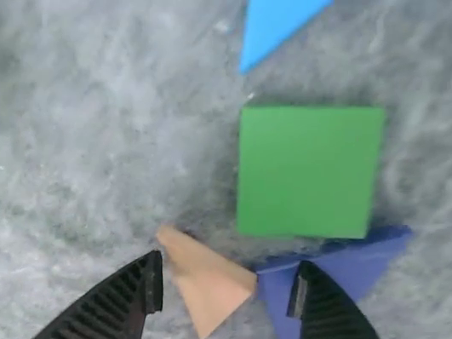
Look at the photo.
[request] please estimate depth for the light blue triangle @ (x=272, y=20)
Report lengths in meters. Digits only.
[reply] 0.081
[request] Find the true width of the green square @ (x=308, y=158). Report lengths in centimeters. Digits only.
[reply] 3.3
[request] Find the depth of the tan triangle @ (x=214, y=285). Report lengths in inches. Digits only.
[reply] 4.9
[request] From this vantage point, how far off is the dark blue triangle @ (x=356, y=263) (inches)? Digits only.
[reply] 4.5
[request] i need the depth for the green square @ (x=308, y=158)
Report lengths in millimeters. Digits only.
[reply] 94
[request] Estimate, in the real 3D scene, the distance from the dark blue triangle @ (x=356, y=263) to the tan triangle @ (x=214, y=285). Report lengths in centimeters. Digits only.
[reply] 4.3
